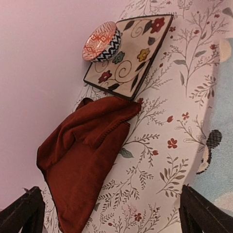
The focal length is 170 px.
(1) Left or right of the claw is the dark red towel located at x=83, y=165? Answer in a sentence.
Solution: Relative to the gripper, the dark red towel located at x=83, y=165 is on the left.
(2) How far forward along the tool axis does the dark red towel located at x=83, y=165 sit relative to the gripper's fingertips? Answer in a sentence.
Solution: In the pointing direction, the distance still to close between the jaws and the dark red towel located at x=83, y=165 is 19.9 cm.
